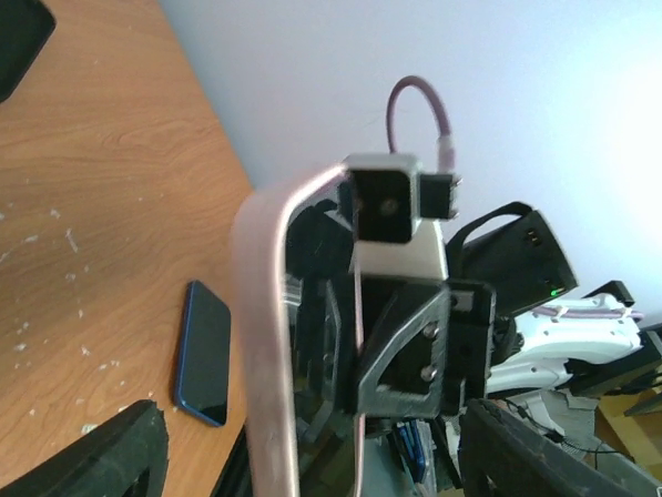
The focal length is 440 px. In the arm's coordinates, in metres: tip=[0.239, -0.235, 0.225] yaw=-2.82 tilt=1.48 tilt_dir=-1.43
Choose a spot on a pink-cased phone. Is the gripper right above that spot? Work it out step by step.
Pink-cased phone: pixel (260, 313)
Spot straight below the gripper: (276, 437)
Offset right in the image ~ -0.026 m
Offset up in the image ~ 0.012 m
Image right, in the arm's axes = (cos(yaw), sin(yaw)) = (cos(-2.82), sin(-2.82)) = (-0.949, -0.316)
Image up, in the arm's axes = (-sin(yaw), cos(yaw)) = (0.316, -0.949)
Move = offset right * image right + offset up * image up = -0.026 * (-0.949, -0.316) + 0.012 * (0.316, -0.949) = (0.028, -0.003) m
New position = tip + move = (0.239, -0.235) + (0.028, -0.003) = (0.267, -0.238) m
Length of the move = sqrt(0.028**2 + (-0.003)**2) = 0.028 m
Lined up (within 0.02 m)? 0.028 >= 0.02, so no
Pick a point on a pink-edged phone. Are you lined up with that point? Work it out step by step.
Pink-edged phone: pixel (274, 243)
Spot straight below the gripper: (276, 437)
Offset right in the image ~ -0.035 m
Offset up in the image ~ 0.017 m
Image right, in the arm's axes = (cos(yaw), sin(yaw)) = (cos(-2.82), sin(-2.82)) = (-0.949, -0.316)
Image up, in the arm's axes = (-sin(yaw), cos(yaw)) = (0.316, -0.949)
Move = offset right * image right + offset up * image up = -0.035 * (-0.949, -0.316) + 0.017 * (0.316, -0.949) = (0.039, -0.005) m
New position = tip + move = (0.239, -0.235) + (0.039, -0.005) = (0.278, -0.240) m
Length of the move = sqrt(0.039**2 + (-0.005)**2) = 0.039 m
Lined up (within 0.02 m)? 0.039 >= 0.02, so no
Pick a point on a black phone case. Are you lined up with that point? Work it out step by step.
Black phone case: pixel (1, 33)
Spot straight below the gripper: (276, 437)
Offset right in the image ~ -0.147 m
Offset up in the image ~ 0.329 m
Image right, in the arm's axes = (cos(yaw), sin(yaw)) = (cos(-2.82), sin(-2.82)) = (-0.949, -0.316)
Image up, in the arm's axes = (-sin(yaw), cos(yaw)) = (0.316, -0.949)
Move = offset right * image right + offset up * image up = -0.147 * (-0.949, -0.316) + 0.329 * (0.316, -0.949) = (0.243, -0.266) m
New position = tip + move = (0.239, -0.235) + (0.243, -0.266) = (0.482, -0.501) m
Length of the move = sqrt(0.243**2 + (-0.266)**2) = 0.360 m
Lined up (within 0.02 m)? 0.360 >= 0.02, so no
